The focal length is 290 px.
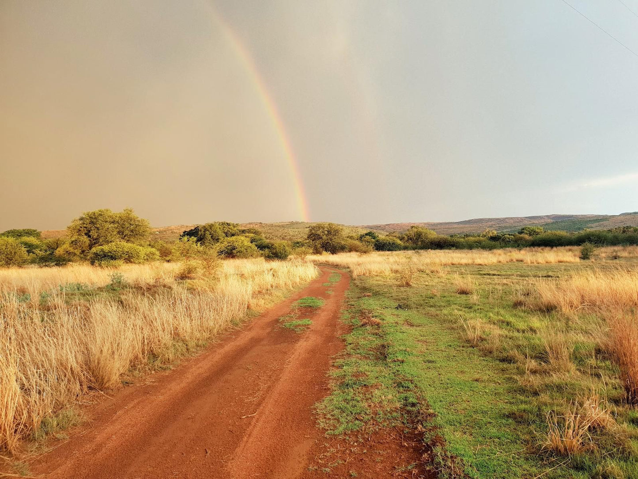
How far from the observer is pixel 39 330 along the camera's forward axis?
224 inches

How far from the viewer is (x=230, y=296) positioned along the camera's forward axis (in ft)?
36.2

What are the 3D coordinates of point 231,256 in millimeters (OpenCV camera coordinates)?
(-11648, 2265, 39031)

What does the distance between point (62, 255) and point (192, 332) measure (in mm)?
26610

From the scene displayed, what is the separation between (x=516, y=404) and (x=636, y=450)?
1.35 m

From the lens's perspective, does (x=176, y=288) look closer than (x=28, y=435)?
No

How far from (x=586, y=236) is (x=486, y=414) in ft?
171

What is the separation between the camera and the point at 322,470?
323 centimetres

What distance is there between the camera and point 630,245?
34.1 metres

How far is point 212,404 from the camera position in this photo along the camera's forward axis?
190 inches

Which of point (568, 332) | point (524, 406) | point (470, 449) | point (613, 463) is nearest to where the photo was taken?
point (613, 463)

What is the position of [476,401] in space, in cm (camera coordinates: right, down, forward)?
(234, 240, 436)

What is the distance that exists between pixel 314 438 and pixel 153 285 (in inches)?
453

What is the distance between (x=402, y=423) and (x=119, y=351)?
5.49 m

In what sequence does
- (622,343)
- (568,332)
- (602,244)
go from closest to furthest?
(622,343) → (568,332) → (602,244)

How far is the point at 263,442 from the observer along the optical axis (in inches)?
149

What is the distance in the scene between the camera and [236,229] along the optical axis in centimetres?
6344

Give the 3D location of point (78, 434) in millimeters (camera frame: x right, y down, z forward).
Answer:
(-3315, 2679, 4035)

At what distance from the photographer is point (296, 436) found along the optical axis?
388 cm

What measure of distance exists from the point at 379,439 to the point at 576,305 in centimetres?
872

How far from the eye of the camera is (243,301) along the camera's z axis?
11.4 meters

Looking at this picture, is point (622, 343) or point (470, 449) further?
point (622, 343)

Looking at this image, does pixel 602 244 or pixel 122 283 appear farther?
pixel 602 244
